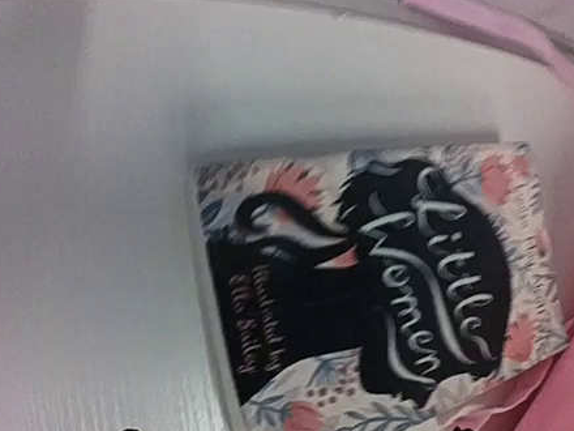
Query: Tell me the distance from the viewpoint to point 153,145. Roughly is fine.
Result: 8 in from the camera.
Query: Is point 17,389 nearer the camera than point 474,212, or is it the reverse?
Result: Point 17,389, by the look of it.
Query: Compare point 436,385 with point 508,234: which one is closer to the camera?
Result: Point 436,385, it seems.
